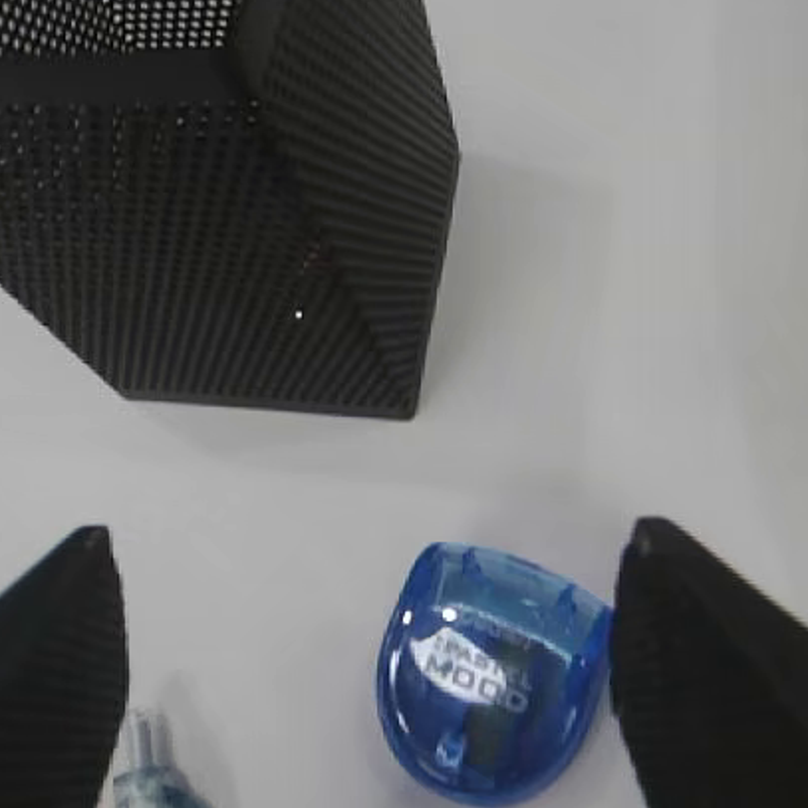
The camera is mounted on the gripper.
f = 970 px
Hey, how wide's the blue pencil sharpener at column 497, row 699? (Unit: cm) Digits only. 3.8
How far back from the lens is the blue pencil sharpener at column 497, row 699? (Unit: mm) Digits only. 163
